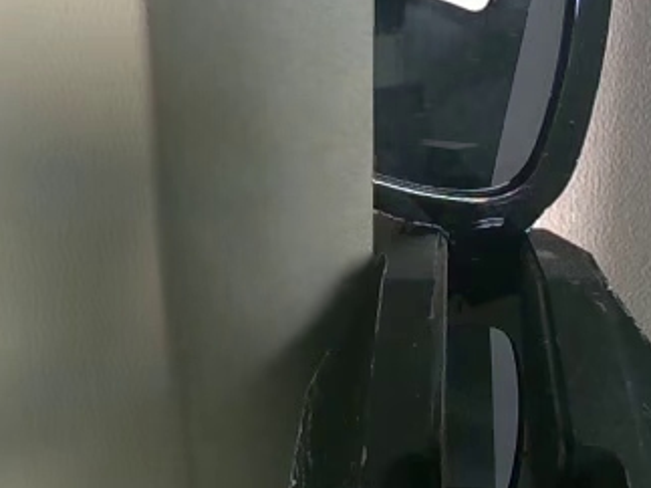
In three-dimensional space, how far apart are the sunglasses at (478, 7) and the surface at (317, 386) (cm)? 5.7 centimetres
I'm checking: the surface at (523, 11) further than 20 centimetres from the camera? no
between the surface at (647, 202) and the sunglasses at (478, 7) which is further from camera the surface at (647, 202)
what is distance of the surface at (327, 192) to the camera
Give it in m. 0.102 metres
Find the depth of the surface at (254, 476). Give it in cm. 12.1 centimetres
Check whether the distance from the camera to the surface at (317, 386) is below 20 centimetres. yes
